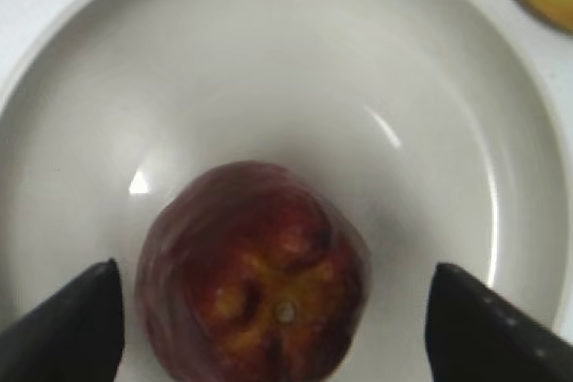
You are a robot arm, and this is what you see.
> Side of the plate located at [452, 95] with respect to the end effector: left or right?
right
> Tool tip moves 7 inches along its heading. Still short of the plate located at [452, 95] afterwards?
Nope.
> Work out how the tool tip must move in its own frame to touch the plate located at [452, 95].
2.9 inches right, 1.0 inches up, 4.4 inches forward.
